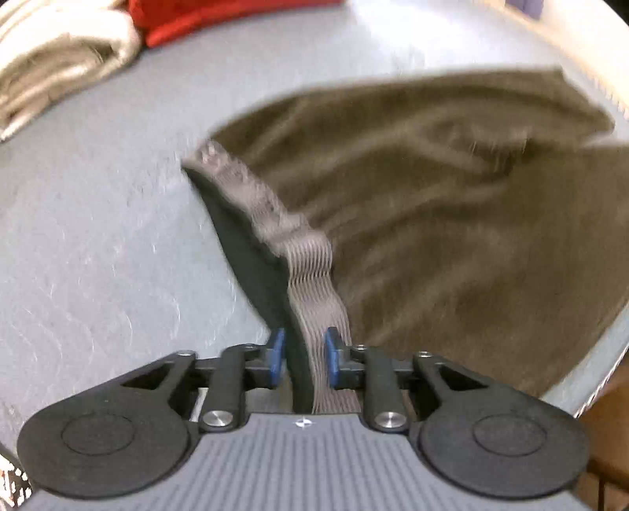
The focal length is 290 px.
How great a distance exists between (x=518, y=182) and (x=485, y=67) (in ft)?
1.135

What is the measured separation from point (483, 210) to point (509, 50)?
639mm

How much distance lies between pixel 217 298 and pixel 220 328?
0.025 metres

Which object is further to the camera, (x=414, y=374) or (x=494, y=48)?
(x=494, y=48)

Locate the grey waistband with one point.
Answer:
(315, 275)

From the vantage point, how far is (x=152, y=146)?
1.032 feet

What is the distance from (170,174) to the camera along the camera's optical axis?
28.7 centimetres

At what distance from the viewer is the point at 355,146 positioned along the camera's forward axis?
0.270 meters

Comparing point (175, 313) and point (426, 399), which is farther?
point (175, 313)

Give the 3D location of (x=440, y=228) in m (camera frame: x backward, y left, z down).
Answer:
(-0.234, -0.115, -0.029)

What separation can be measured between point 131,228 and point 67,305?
110 millimetres

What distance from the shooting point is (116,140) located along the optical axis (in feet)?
1.090

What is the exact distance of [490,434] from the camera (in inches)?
1.89

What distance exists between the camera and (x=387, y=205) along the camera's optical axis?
242 millimetres

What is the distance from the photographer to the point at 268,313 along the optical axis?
0.210 m

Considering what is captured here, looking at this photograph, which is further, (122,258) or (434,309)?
(122,258)

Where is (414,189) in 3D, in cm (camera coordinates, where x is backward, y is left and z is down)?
(-24.9, -9.8, -6.6)

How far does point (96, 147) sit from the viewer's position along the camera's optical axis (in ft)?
1.088
